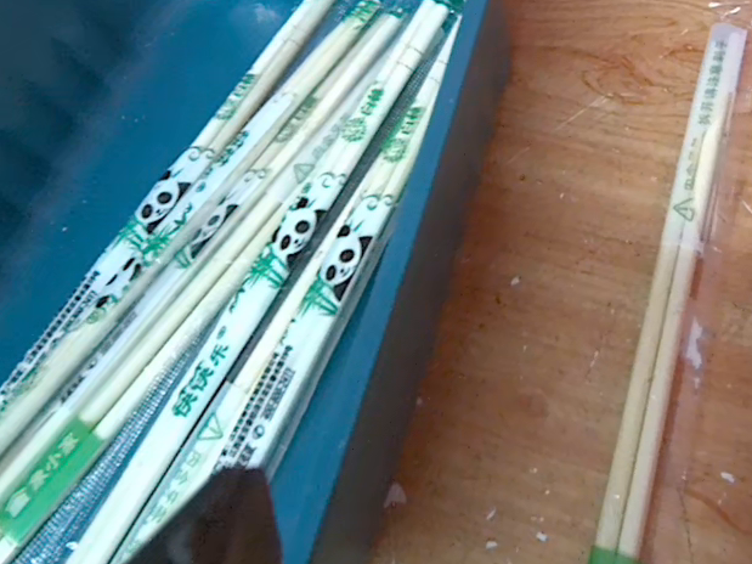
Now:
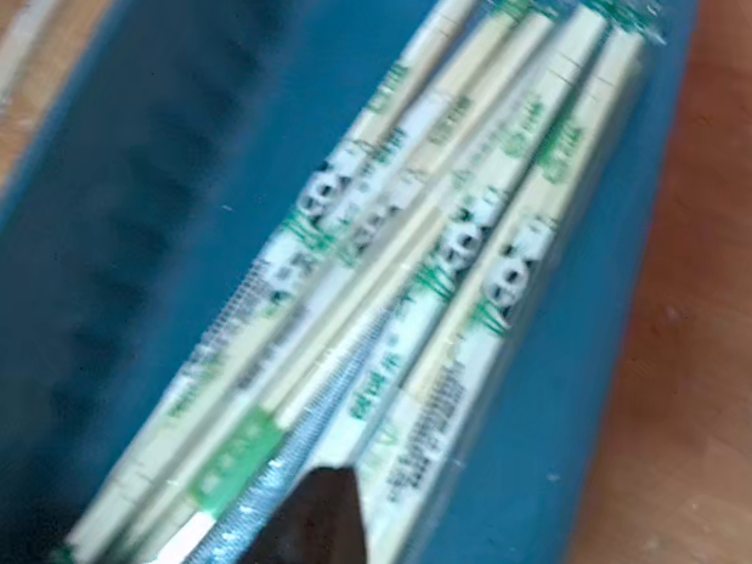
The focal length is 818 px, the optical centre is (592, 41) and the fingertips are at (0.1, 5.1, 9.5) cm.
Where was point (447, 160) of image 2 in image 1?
[291, 157]
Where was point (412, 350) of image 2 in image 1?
[242, 340]
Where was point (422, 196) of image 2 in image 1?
[264, 192]
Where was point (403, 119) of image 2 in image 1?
[249, 123]
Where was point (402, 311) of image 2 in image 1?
[234, 303]
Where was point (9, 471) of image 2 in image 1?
out of view
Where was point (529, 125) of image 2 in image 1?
[369, 110]
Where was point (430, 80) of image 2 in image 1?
[278, 84]
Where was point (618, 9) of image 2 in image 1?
out of view
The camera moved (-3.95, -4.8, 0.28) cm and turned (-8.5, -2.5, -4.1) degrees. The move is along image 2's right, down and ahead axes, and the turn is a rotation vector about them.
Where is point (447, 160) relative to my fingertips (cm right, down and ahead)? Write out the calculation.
Same point in image 1: (291, 157)
Lens distortion: small
With the camera's turn undone = (291, 157) rotated by (8.5, 2.5, 4.1) degrees = (330, 14)
Shift in y = 14 - 160 = -146 px
Pixels from centre = 14 - 41 = -27 px
Depth = (focal length · move down - pixels from centre · move ahead) / shift = (818 · (-4.8) - (-27) · 0.28) / (-146) = (-3926.4 - (-7.56)) / (-146) = -3918.84 / (-146) = 26.8 cm
Right of the camera ≈ -4.7 cm
Down from the camera ≈ 3.6 cm
From the fingertips = (right, down, depth) - fingertips = (-4.7, 3.6, 26.8) - (0.1, 5.1, 9.5) = (-4.8, -1.5, 17.3) cm
Between the fingers? no
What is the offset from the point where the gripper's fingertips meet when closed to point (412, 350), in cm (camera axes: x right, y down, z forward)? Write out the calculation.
Same point in image 1: (242, 340)
Lens distortion: small
With the camera's turn undone = (242, 340) rotated by (8.5, 2.5, 4.1) degrees = (281, 182)
Shift in y = 182 - 350 = -168 px
Pixels from centre = 182 - 41 = 141 px
Depth = (focal length · move down - pixels from centre · move ahead) / shift = (818 · (-4.8) - 141 · 0.28) / (-168) = (-3926.4 - 39.48) / (-168) = -3965.88 / (-168) = 23.6 cm
Right of the camera ≈ -5.2 cm
Down from the camera ≈ 8.3 cm
From the fingertips = (right, down, depth) - fingertips = (-5.2, 8.3, 23.6) - (0.1, 5.1, 9.5) = (-5.3, 3.2, 14.1) cm
Between the fingers? no
